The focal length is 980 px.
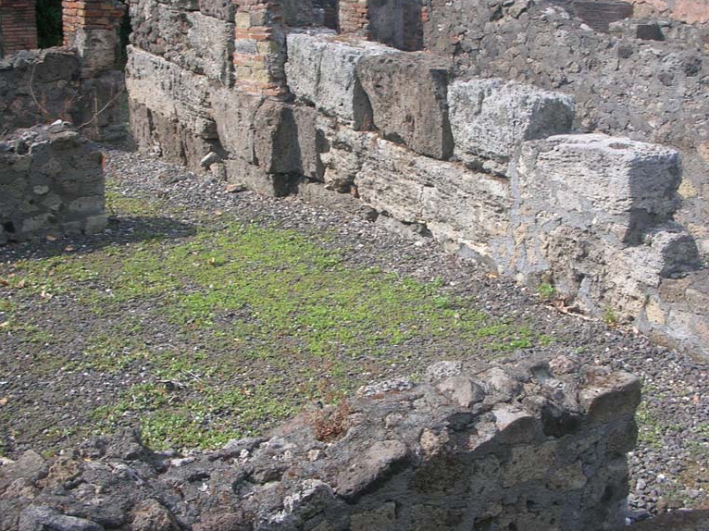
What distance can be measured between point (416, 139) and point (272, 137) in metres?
1.62

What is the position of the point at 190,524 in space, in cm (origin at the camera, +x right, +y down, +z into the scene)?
(-44, 69, 264)

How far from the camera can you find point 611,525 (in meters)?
3.40

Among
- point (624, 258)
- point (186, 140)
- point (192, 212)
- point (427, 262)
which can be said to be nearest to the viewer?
point (624, 258)

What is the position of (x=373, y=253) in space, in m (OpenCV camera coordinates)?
(0.13, -0.09, 6.66)

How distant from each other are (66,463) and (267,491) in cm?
60

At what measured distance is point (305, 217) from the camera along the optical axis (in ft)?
24.6

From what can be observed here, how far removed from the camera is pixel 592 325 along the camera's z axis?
17.8ft

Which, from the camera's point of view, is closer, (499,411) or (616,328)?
(499,411)

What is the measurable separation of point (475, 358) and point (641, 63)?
180 inches

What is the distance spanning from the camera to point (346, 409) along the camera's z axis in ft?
10.3

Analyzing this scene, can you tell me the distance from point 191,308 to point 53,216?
1.83 metres

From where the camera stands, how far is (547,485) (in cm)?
316

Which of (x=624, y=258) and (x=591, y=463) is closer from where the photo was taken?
(x=591, y=463)

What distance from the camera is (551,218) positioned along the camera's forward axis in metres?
5.72

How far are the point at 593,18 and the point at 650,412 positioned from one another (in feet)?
42.5

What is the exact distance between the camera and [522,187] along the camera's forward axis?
5884mm

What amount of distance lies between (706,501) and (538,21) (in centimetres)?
672

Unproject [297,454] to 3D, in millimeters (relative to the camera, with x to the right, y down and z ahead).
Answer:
(-172, 571, 2970)

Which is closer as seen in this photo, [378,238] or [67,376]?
[67,376]

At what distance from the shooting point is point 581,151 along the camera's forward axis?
17.9 ft

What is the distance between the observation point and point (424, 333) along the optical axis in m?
5.27

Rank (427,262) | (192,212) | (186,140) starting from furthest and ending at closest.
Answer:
1. (186,140)
2. (192,212)
3. (427,262)
